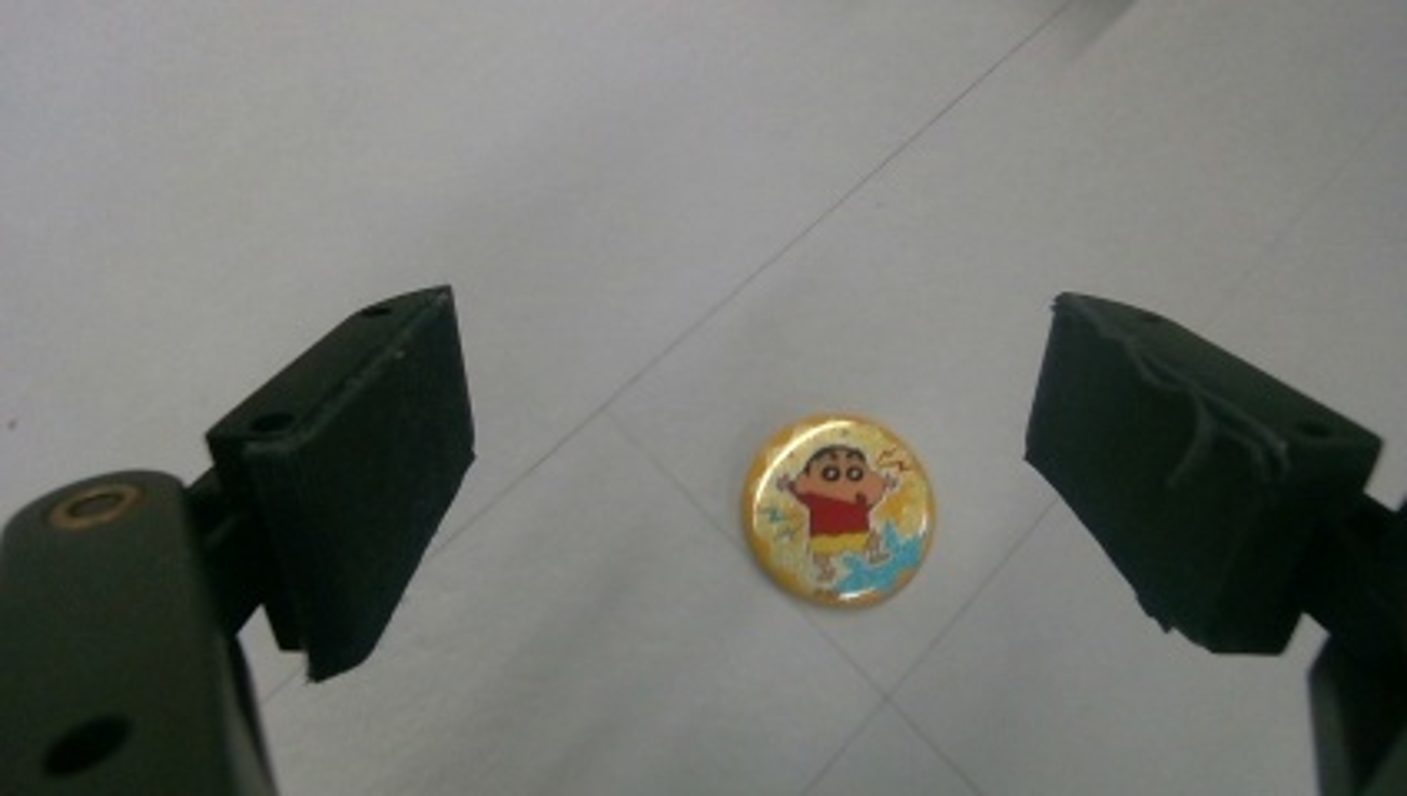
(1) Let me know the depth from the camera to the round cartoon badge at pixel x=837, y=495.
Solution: approx. 6.5 inches
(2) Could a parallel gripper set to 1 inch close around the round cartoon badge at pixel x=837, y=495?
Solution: no
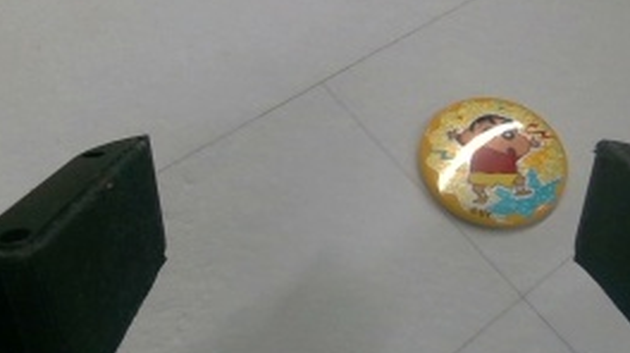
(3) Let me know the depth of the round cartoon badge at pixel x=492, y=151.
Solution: approx. 6.1 inches
